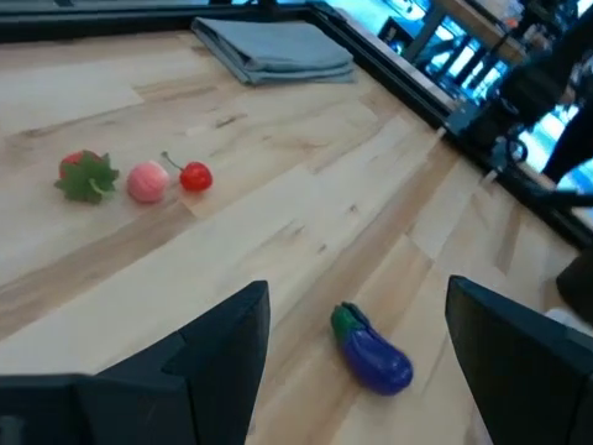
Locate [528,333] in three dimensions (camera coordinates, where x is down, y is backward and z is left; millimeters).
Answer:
(20, -69, -42)

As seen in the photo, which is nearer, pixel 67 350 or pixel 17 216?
pixel 67 350

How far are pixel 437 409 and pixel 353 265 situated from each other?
13.7cm

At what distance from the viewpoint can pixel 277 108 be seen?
47.8cm

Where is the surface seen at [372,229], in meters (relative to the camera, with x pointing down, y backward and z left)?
(0.007, -0.412, -0.079)

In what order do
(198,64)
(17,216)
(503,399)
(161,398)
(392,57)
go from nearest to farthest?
(161,398) → (503,399) → (17,216) → (198,64) → (392,57)

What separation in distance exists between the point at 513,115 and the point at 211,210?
508 millimetres

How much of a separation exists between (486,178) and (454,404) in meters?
0.419

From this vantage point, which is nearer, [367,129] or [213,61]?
[213,61]

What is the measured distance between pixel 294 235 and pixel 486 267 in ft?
0.832

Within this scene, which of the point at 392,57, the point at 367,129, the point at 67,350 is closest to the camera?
the point at 67,350

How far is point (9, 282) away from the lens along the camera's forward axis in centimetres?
23.3

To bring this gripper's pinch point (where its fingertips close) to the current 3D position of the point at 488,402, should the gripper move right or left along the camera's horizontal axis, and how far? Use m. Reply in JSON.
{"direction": "right", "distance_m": 0.024}

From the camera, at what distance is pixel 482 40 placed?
5.732ft

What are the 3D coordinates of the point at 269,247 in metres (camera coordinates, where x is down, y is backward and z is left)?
(0.021, -0.334, 0.021)

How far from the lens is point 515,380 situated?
7.2cm

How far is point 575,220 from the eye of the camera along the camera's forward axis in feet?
2.107

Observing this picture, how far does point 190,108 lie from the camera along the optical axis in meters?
0.405

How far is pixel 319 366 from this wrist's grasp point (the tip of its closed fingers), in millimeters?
194

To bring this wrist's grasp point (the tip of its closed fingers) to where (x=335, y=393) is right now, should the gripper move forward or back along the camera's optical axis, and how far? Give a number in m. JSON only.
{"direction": "forward", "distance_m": 0.167}

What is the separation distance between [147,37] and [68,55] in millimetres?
100

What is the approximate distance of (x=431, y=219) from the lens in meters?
0.476

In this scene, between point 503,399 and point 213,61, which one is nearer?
point 503,399

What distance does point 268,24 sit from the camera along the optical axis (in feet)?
1.949

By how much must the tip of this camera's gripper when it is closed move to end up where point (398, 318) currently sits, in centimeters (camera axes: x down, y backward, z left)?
(6.4, -23.9, -7.4)

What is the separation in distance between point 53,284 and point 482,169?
61.3 centimetres

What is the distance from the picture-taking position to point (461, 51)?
9.402 feet
